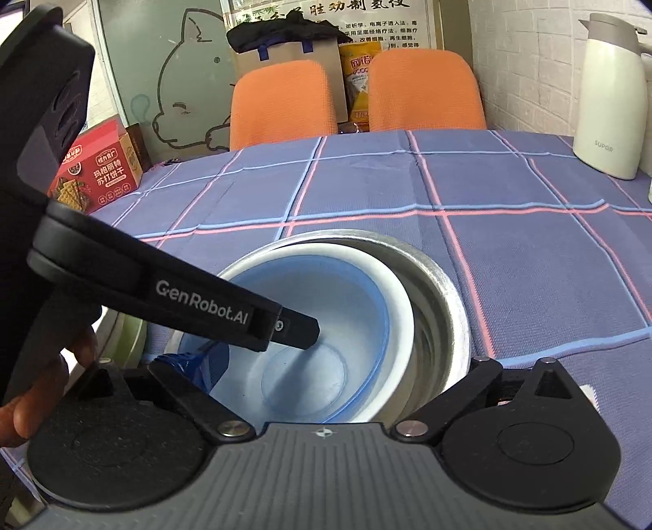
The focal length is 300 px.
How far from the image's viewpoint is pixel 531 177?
0.979 ft

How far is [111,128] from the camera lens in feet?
1.40

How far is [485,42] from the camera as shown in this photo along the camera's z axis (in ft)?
2.65

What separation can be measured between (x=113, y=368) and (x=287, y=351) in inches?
3.61

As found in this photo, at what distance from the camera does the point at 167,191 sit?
43.8 cm

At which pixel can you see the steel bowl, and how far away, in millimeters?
[448, 294], 115 millimeters

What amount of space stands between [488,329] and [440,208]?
0.14 meters

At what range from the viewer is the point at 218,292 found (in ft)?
0.29

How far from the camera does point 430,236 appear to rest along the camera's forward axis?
243mm

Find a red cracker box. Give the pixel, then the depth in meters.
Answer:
(98, 167), 0.431 meters

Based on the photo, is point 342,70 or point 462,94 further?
point 342,70

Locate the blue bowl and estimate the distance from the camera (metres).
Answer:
(326,326), 0.151 metres

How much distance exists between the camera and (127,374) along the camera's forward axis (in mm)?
76

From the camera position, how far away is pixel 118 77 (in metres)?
1.20

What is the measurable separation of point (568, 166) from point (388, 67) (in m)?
0.66

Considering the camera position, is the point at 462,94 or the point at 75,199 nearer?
the point at 75,199

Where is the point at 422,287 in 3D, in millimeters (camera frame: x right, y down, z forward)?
(41, 9, 126)

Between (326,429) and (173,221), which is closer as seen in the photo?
(326,429)

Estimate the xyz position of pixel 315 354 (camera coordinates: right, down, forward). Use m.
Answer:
(-0.006, 0.044, 0.148)

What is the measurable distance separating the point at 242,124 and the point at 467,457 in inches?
40.02
